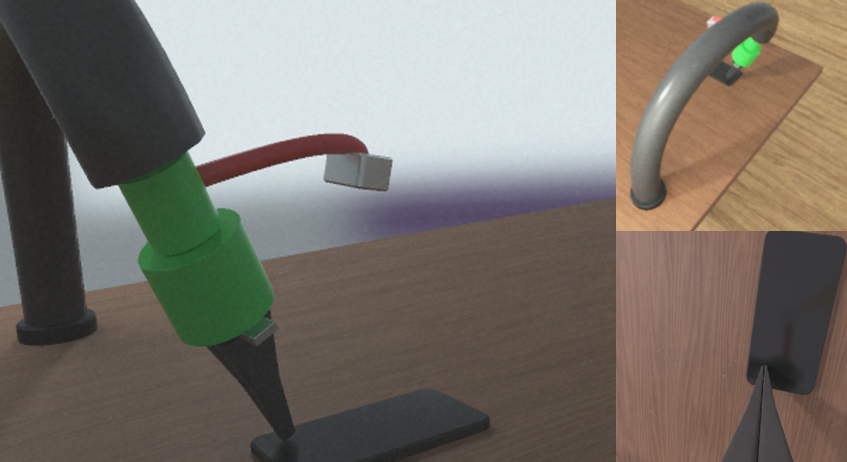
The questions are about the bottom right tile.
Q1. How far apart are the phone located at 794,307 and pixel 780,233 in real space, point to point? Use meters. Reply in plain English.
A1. The phone located at 794,307 and pixel 780,233 are 0.068 metres apart.

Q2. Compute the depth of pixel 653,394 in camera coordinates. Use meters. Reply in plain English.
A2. As far as I can tell, pixel 653,394 is 0.240 metres from the camera.

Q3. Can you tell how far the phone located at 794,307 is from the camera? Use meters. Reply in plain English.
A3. The depth of the phone located at 794,307 is 0.152 metres.

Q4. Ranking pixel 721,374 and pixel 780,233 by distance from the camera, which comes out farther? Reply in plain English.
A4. Of the pair pixel 721,374 and pixel 780,233, the one farther out is pixel 721,374.

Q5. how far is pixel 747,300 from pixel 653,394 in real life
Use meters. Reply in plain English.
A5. From pixel 653,394 to pixel 747,300 it is 0.173 metres.

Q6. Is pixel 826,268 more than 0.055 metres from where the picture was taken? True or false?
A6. true

